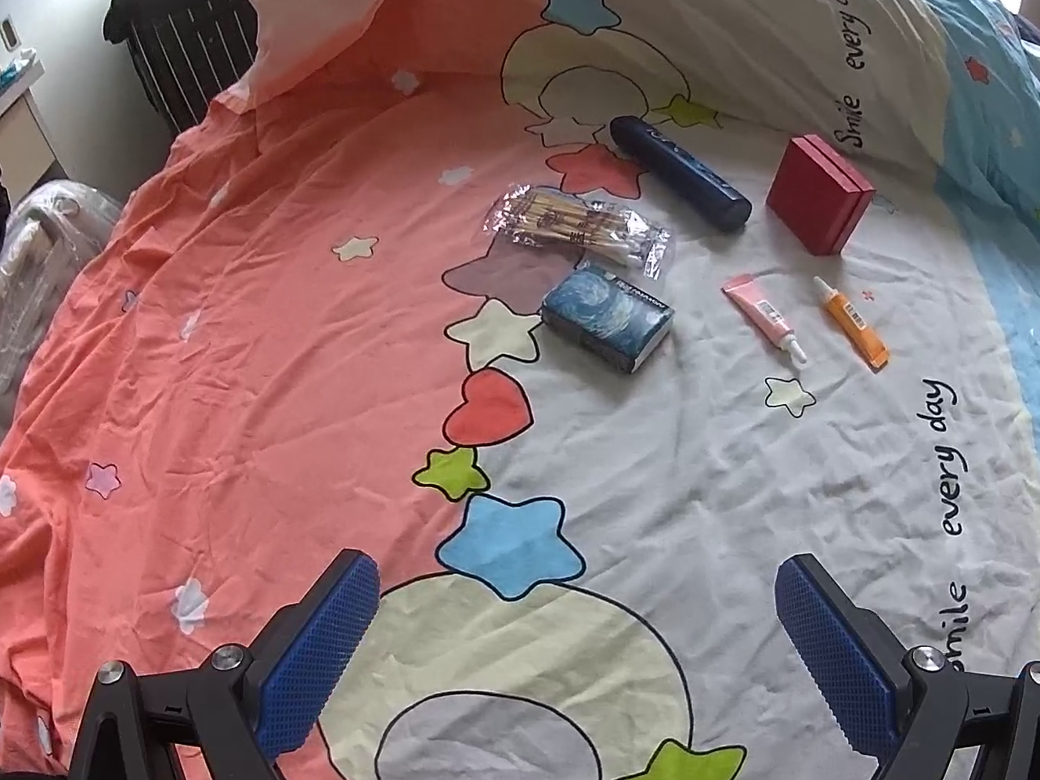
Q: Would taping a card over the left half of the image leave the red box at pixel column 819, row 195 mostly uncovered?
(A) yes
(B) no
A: A
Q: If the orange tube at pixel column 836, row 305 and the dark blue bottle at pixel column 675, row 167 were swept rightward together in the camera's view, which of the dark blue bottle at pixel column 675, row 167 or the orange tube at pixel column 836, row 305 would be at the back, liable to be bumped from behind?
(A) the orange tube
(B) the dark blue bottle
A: B
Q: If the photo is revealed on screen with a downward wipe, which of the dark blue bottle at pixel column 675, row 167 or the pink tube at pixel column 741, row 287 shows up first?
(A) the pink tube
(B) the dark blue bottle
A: B
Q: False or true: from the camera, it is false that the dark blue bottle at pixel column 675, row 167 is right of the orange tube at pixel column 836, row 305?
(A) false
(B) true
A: B
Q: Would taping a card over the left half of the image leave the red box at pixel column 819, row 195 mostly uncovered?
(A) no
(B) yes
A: B
